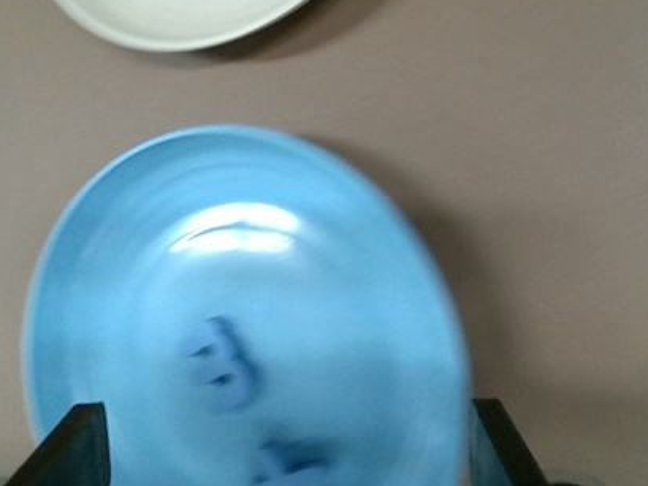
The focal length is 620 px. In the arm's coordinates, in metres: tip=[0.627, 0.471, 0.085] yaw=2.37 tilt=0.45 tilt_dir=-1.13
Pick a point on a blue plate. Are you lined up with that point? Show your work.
Blue plate: at (233, 290)
Where the gripper would land: (388, 344)
Offset right in the picture ≈ -0.071 m
Offset up in the picture ≈ 0.017 m
Picture right, in the arm's axes = (cos(yaw), sin(yaw)) = (cos(2.37), sin(2.37)) = (-0.717, 0.697)
Picture up, in the arm's axes = (-sin(yaw), cos(yaw)) = (-0.697, -0.717)
Move = offset right * picture right + offset up * picture up = -0.071 * (-0.717, 0.697) + 0.017 * (-0.697, -0.717) = (0.039, -0.062) m
Goal = tip + move = (0.627, 0.471) + (0.039, -0.062) = (0.666, 0.409) m
Distance to move = sqrt(0.039^2 + (-0.062)^2) = 0.073 m
Lined up (within 0.02 m)? 0.073 >= 0.02, so no
